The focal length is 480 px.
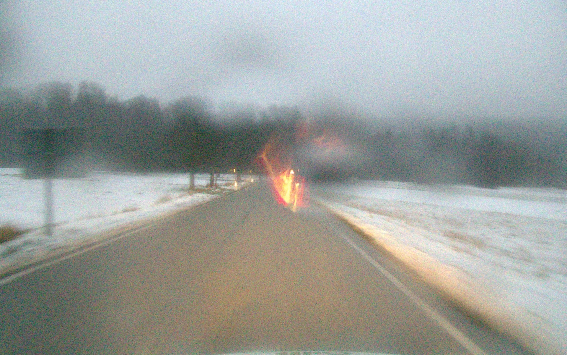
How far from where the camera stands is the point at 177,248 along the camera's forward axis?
10205 mm

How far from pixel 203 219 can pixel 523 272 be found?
10614mm

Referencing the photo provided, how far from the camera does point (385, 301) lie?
608 centimetres

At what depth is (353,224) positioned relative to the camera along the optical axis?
15261mm

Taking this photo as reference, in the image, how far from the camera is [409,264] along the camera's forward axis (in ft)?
28.2

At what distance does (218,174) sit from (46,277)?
4560 centimetres

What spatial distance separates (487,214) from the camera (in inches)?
1287

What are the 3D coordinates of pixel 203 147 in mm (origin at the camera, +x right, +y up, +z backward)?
(-7318, 2208, -41144)

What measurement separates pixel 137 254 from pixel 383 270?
488 cm

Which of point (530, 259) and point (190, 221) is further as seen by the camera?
point (190, 221)

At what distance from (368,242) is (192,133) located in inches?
1314

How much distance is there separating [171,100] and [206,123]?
3518 millimetres

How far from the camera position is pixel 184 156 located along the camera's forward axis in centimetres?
4335

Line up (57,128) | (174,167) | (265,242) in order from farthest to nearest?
(174,167) → (57,128) → (265,242)

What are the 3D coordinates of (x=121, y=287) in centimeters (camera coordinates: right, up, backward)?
(-233, -151, -666)

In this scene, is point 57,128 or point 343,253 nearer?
point 343,253

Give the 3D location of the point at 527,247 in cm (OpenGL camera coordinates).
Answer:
(813, -236, -1622)

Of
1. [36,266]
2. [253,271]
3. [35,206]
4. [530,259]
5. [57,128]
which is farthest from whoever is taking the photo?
[35,206]

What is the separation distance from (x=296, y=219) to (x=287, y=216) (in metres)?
0.38

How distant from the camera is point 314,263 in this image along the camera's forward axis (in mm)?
8572

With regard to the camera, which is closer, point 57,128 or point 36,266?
point 36,266

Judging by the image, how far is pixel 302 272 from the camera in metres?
7.80

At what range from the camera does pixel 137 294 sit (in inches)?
247
